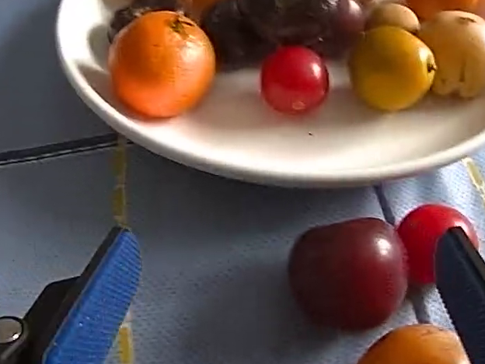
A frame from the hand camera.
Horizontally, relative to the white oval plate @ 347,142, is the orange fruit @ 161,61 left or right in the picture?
Left.
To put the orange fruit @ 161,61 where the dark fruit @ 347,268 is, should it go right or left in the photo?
Right.
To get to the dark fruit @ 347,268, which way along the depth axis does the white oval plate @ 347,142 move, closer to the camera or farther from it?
Closer.
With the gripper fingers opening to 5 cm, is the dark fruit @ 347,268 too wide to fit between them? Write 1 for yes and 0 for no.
0
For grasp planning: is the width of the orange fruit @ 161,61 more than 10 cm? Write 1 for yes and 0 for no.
0
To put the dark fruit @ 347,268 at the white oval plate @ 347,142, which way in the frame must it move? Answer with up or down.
Up.
